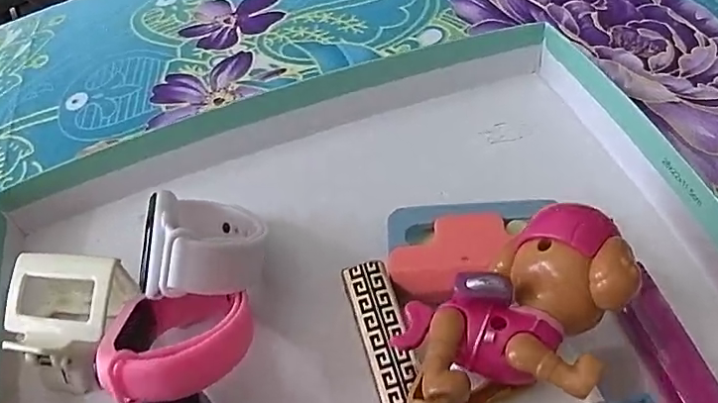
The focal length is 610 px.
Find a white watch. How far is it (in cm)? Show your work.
Pixel: (209, 244)
Edges: (144, 241), (265, 253)
Apparent span = √((265 − 144)² + (253 − 241)²) = 122 px
Real span ≈ 4.3 cm
Depth = focal length × real span ÷ apparent span = 610 × 4.3 ÷ 122 = 21.5 cm
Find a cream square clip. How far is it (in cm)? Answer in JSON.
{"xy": [56, 308], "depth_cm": 21.6}
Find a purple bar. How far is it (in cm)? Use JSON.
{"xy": [680, 362], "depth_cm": 19.5}
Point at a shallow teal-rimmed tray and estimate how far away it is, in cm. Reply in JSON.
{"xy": [693, 190], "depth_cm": 22.4}
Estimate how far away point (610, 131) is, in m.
0.268
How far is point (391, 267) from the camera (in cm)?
21.7
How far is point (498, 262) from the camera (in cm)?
18.5
